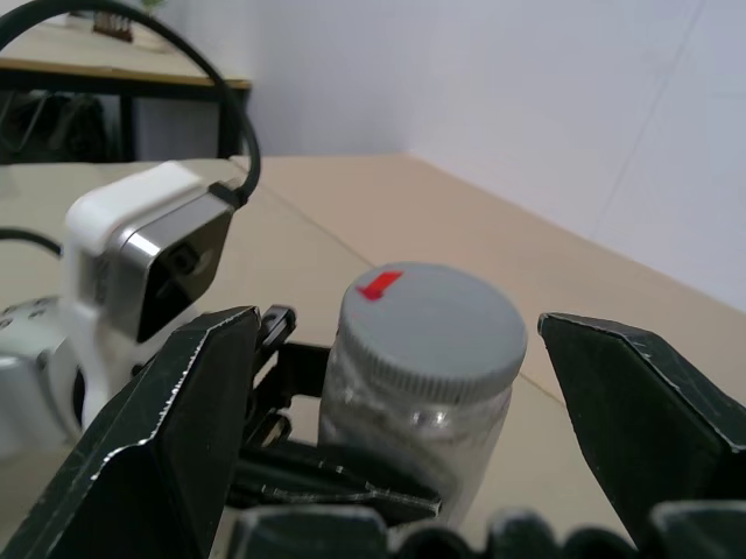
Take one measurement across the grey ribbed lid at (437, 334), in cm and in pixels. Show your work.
Physical span: about 5.0 cm
Edges: (341, 303), (520, 362)
Span in pixels = sqrt((520 - 341)^2 + (362 - 303)^2) = 188 px
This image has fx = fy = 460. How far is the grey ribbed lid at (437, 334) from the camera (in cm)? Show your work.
Distance = focal length * physical span / span in pixels = 460 * 5.0 / 188 = 12.2 cm
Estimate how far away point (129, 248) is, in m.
0.126
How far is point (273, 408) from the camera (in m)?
0.186
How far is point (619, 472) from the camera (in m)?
0.075
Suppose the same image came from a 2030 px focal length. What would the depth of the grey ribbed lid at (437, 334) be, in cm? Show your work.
Distance = focal length * physical span / span in pixels = 2030 * 5.0 / 188 = 54.0 cm
